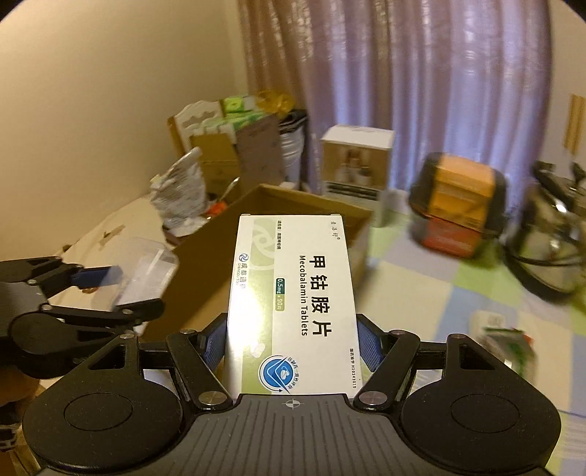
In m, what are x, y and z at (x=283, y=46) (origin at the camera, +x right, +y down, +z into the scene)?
(-0.051, -1.279, 1.329)

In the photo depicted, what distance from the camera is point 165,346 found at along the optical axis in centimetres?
8.7

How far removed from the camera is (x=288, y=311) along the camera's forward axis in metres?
0.13

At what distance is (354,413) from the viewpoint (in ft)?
0.17

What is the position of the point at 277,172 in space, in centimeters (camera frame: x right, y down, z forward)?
(-7.9, -43.6, 141.3)

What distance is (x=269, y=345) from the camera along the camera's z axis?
120 mm

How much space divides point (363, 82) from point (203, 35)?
1.07 metres

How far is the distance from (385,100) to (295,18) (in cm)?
73.3

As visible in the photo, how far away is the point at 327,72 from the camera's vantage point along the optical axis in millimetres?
1292

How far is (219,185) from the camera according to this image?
1.18 m

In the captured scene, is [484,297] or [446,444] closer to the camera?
[446,444]

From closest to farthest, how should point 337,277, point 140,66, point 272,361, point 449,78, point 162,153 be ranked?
point 272,361
point 337,277
point 449,78
point 140,66
point 162,153

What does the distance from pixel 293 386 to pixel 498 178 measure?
18.39 inches

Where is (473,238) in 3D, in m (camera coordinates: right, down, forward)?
(0.324, -0.029, 0.412)

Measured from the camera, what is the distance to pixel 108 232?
46.61 inches

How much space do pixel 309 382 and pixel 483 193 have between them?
1.387 feet

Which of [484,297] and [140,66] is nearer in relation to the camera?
[484,297]

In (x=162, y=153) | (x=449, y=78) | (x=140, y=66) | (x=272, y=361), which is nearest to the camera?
(x=272, y=361)

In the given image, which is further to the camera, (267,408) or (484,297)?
(484,297)

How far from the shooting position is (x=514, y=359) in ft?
0.78

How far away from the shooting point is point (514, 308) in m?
0.36

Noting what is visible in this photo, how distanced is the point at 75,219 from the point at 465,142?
210.9cm

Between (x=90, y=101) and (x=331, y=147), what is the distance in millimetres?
1321
